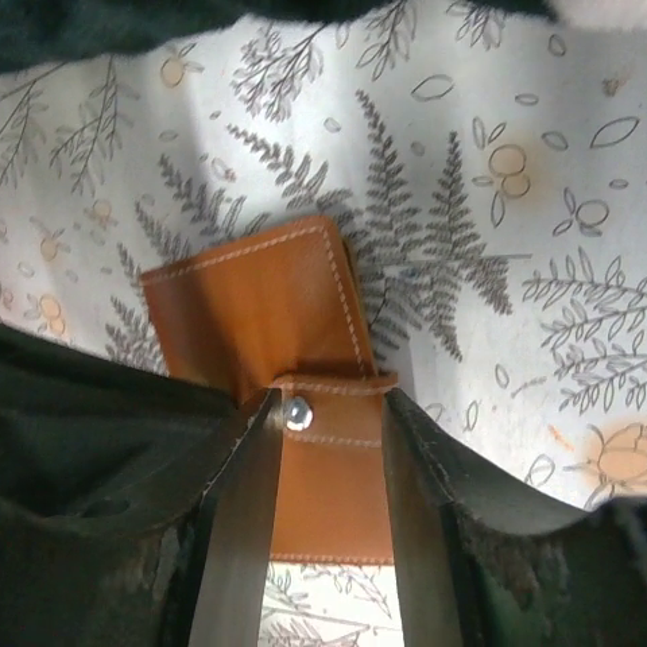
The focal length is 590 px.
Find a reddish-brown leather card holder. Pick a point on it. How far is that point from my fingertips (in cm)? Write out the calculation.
Where the fingertips would meet: pixel (329, 402), depth ≈ 14.9 cm
Reddish-brown leather card holder: pixel (254, 303), depth ≈ 16.6 cm
Ahead = object depth - fingertip depth = 16.6 - 14.9 = 1.7 cm
Right of the fingertips ≈ -2.2 cm
Down from the fingertips ≈ -2.6 cm
Distance = √(ahead² + right² + down²) = √(1.7² + (-2.2)² + (-2.6)²) = 3.8 cm
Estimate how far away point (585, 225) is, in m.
0.143
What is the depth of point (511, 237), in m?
0.151
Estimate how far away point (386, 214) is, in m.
0.164
